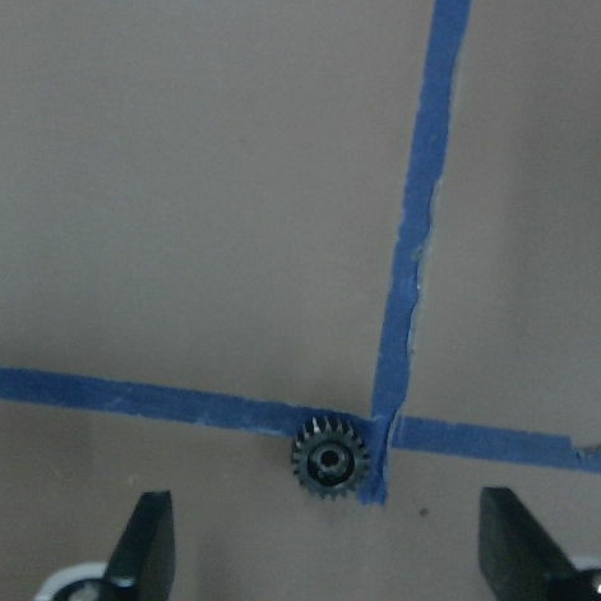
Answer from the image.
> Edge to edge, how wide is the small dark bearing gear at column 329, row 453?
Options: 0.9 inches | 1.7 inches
0.9 inches
